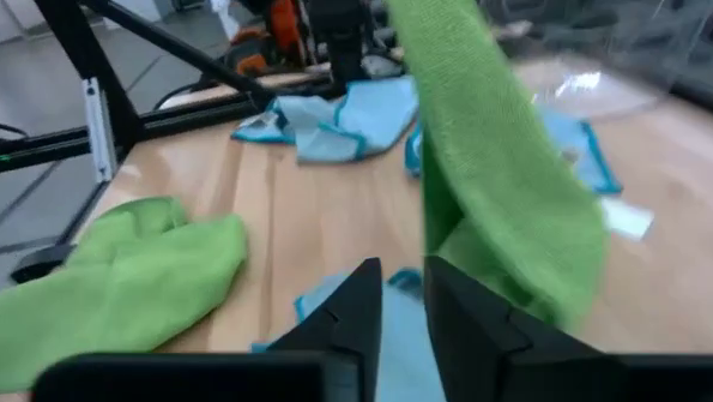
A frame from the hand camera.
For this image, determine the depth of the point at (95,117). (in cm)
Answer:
Roughly 54.9 cm.
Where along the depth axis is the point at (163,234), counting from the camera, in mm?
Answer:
Roughly 366 mm.
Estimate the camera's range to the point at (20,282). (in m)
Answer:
Roughly 0.393 m.
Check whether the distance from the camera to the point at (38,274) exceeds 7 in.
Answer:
Yes.
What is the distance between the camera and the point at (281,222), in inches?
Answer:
Roughly 15.6 in.
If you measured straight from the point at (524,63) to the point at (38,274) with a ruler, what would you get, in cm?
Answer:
Roughly 69.5 cm.
